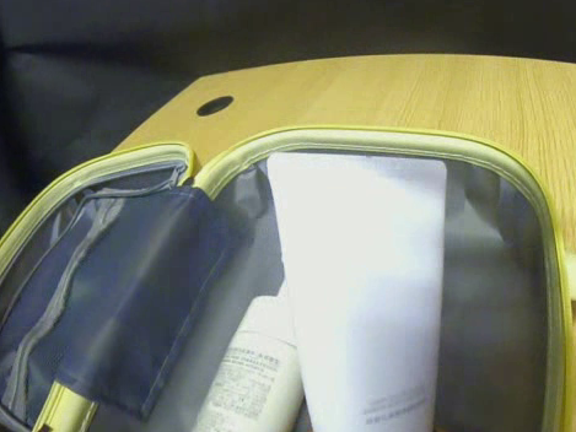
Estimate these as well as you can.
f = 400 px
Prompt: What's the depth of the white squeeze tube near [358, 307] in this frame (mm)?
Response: I'd estimate 78 mm.

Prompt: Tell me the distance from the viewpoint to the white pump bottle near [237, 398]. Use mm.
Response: About 157 mm from the camera.

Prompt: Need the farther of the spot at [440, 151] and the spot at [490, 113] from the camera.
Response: The spot at [490, 113] is the farther one.

